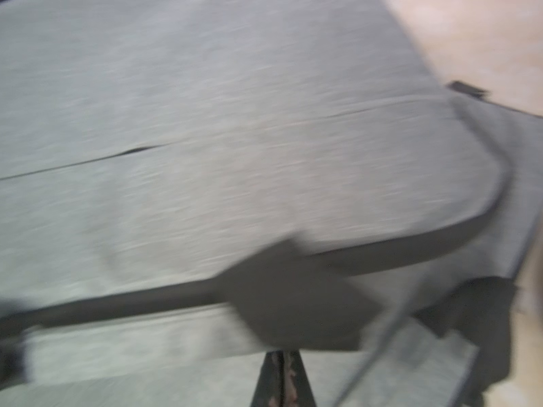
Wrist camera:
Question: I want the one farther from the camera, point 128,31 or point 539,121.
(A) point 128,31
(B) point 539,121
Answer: (A) point 128,31

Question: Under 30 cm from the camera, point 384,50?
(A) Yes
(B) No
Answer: (A) Yes

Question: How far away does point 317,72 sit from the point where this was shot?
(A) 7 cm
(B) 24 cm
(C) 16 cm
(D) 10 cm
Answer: (C) 16 cm

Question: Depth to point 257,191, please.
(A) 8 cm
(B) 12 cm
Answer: (B) 12 cm

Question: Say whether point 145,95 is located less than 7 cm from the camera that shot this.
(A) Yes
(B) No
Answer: (B) No

